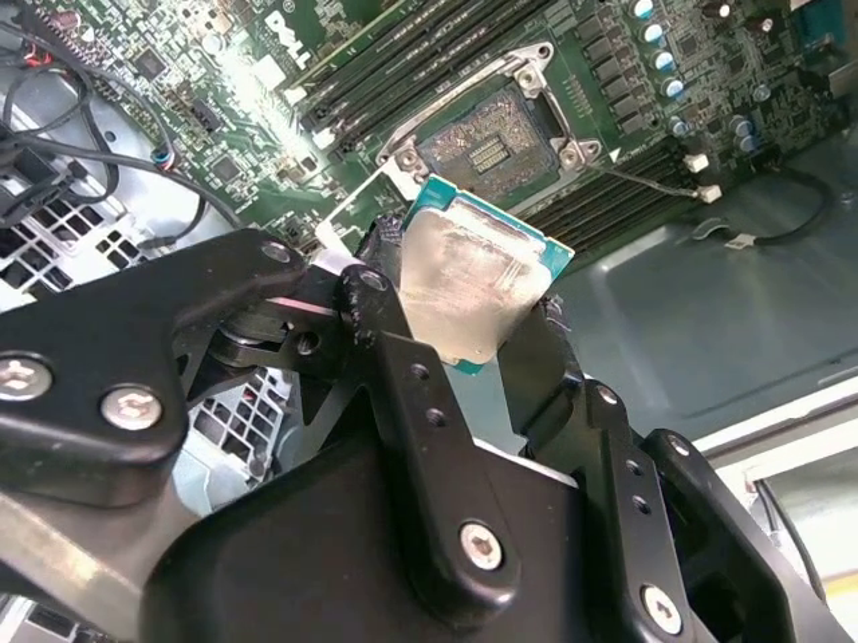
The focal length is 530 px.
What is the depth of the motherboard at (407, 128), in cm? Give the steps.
Actual span ≈ 34.2 cm
Edges: (170, 128), (835, 128)
Apparent span = 835 - 170 = 665 px
Distance from the camera = focal length * actual span / apparent span = 530 * 34.2 / 665 = 27.3 cm
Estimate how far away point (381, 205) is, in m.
0.298
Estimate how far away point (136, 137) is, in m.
0.288
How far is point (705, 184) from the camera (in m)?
0.270
